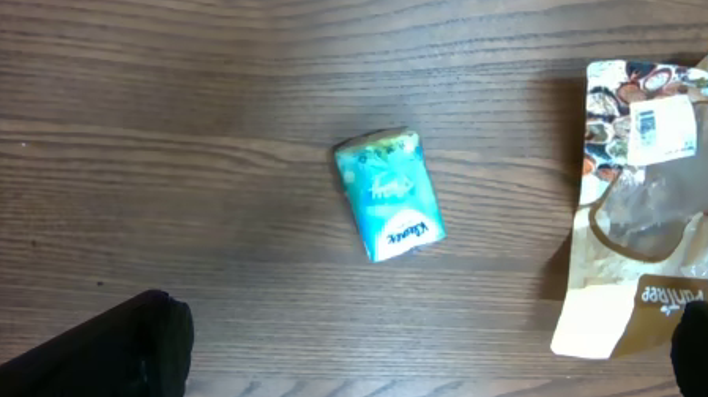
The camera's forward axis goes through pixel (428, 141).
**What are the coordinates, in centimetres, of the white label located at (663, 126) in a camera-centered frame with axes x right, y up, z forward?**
[14.9, 1.0, 32.6]

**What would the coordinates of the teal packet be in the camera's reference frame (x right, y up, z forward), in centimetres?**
[-2.8, -1.3, 31.0]

